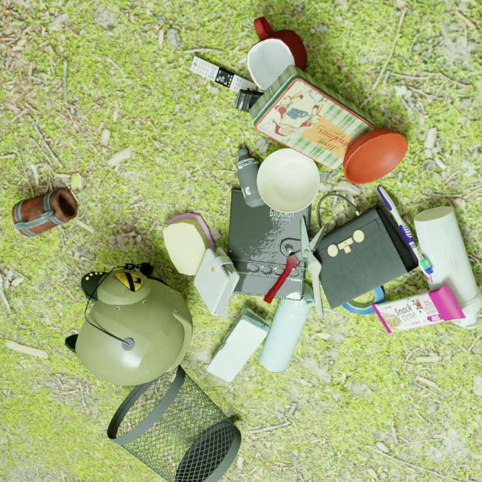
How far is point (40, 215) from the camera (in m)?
1.238
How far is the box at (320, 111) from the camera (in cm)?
102.9
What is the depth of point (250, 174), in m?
1.130
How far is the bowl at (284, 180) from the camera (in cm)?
112.5
